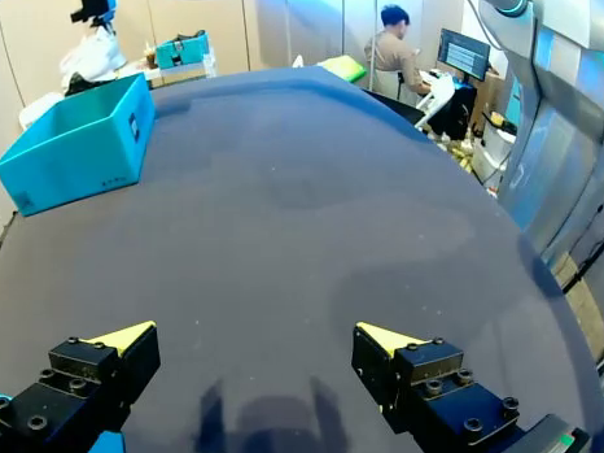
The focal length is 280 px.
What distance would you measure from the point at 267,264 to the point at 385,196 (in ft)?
0.730

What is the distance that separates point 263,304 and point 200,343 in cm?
8.1

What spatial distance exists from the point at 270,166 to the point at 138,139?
28.3 centimetres

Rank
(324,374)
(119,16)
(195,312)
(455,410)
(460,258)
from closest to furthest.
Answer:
(455,410)
(324,374)
(195,312)
(460,258)
(119,16)

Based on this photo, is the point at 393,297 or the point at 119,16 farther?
the point at 119,16

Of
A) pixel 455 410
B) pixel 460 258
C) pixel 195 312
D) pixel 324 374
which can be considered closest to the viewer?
pixel 455 410

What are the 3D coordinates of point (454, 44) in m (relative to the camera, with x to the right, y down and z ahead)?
(1.501, -1.634, 1.841)

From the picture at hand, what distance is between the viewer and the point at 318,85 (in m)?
0.821

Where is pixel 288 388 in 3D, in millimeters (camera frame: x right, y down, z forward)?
(-7, 152, 226)

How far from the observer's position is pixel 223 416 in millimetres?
201

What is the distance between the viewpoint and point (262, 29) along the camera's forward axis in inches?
72.10

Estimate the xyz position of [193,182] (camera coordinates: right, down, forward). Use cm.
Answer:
(-18.1, -7.5, 43.3)

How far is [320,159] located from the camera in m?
0.492

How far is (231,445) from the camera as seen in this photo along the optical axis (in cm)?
18.1

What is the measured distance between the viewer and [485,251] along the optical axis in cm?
35.4

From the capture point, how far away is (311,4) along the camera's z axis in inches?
64.79

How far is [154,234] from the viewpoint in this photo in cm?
34.9

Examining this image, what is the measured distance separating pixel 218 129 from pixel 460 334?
0.598 meters

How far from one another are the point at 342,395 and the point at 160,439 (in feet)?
0.585

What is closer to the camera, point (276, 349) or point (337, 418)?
point (337, 418)

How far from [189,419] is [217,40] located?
96.98 inches

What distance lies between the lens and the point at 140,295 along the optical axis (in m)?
0.280

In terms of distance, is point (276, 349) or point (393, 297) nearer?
point (276, 349)
